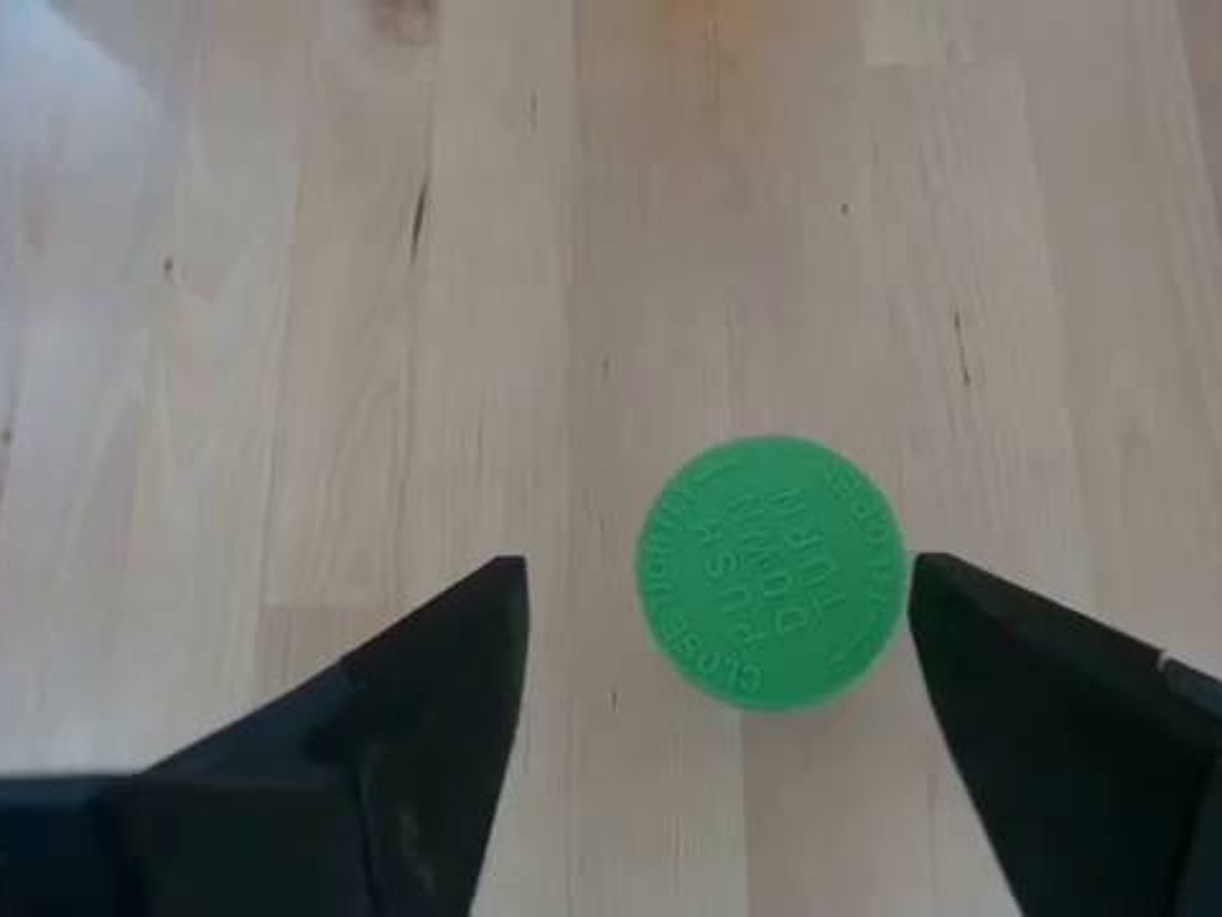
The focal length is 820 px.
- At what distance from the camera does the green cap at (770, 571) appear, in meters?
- 0.13m
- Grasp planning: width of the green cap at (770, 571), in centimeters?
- 4cm
